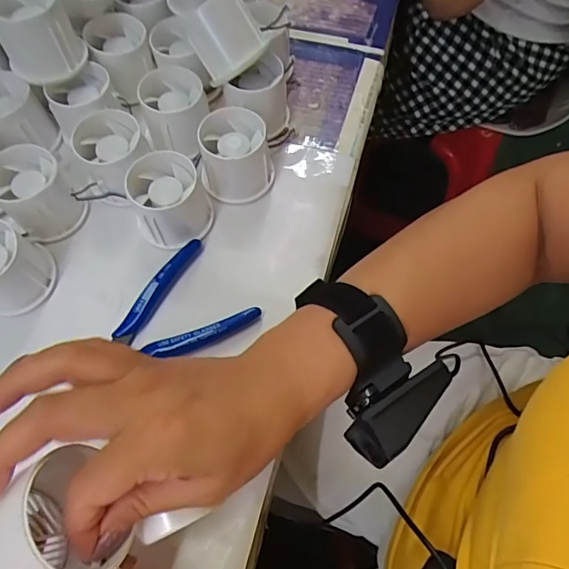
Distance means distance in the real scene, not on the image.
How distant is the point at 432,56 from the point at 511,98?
0.451ft

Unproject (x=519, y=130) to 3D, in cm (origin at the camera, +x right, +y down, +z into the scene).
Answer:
(37.7, -24.7, 75.3)

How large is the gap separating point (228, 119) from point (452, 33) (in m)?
0.462

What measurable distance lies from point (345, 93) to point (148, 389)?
0.324 metres

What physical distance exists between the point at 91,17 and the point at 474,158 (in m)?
0.723

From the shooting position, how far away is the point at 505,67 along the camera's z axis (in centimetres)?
65.2

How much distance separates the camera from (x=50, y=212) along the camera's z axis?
0.339m

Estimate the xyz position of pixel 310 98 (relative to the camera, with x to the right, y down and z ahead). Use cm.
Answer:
(2.4, -16.9, 42.5)

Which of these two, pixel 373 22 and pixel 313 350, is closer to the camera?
pixel 313 350

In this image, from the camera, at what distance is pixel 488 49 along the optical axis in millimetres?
637

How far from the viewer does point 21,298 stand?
1.089 feet

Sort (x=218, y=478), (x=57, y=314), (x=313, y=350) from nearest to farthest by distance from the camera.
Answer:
(x=218, y=478)
(x=313, y=350)
(x=57, y=314)

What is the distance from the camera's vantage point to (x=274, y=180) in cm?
37.9

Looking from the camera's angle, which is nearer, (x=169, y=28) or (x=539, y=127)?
(x=169, y=28)

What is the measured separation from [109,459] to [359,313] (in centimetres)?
14.1

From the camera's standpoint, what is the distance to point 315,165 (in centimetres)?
39.1

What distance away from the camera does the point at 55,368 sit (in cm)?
20.9

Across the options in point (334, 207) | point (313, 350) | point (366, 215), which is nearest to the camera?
point (313, 350)

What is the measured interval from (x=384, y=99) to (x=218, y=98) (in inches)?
15.42

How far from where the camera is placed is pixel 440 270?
0.281m

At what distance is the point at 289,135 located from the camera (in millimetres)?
402

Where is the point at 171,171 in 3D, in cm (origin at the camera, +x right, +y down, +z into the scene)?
(-8.4, -8.4, 34.9)

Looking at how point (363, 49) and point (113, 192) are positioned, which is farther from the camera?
point (363, 49)
